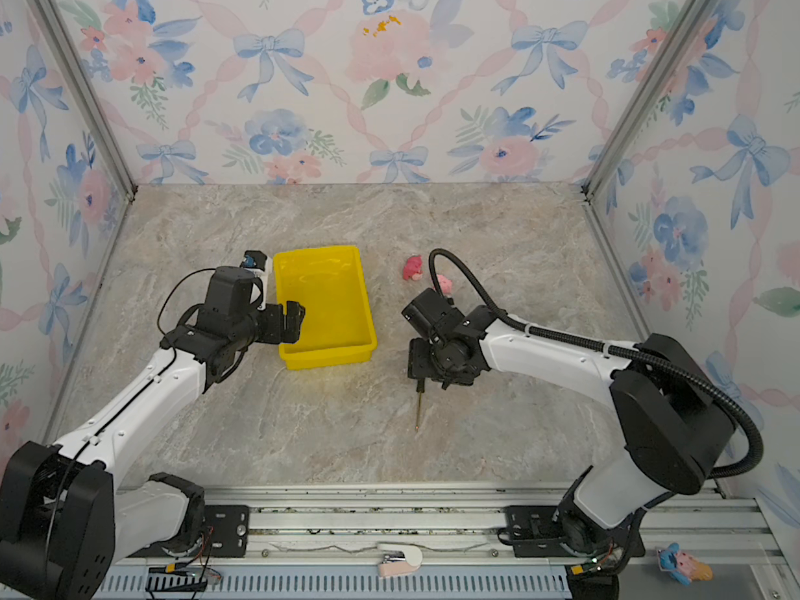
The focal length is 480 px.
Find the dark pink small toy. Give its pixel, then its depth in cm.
(413, 269), 103.0 cm
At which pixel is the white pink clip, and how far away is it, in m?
(399, 559), 0.717 m
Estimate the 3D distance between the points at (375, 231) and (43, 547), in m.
0.855
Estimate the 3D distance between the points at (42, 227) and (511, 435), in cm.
93.4
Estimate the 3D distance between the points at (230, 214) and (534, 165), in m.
0.762
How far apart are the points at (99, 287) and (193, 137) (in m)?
0.404
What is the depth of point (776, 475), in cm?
74.6
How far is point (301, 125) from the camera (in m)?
1.121
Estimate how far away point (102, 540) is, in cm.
42.9
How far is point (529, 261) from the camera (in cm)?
108.9
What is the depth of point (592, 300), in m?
1.025
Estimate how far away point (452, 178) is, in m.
1.243
